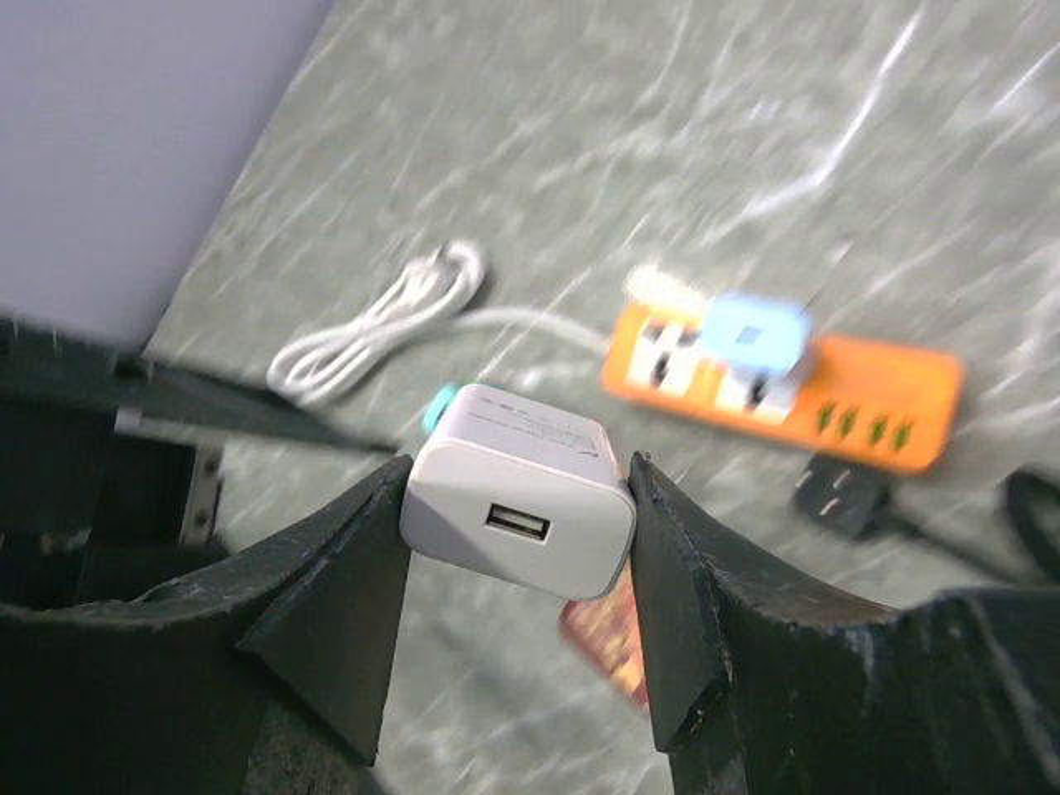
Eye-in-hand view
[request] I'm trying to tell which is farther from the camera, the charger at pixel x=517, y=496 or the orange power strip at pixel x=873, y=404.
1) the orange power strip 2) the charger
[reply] 1)
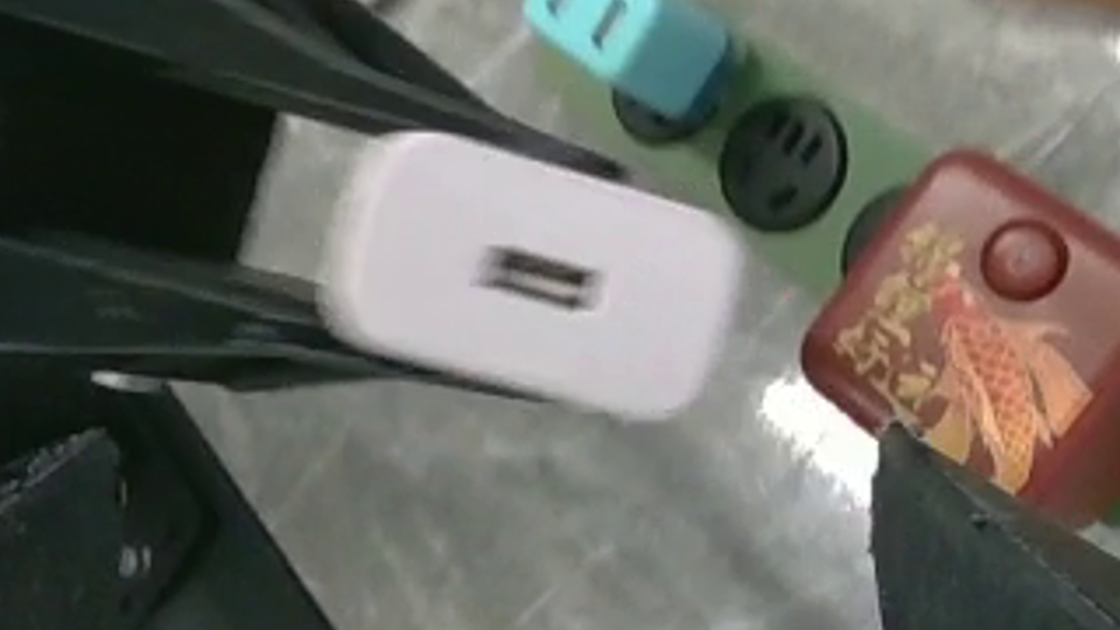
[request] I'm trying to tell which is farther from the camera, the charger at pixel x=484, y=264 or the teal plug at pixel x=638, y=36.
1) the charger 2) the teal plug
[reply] 2)
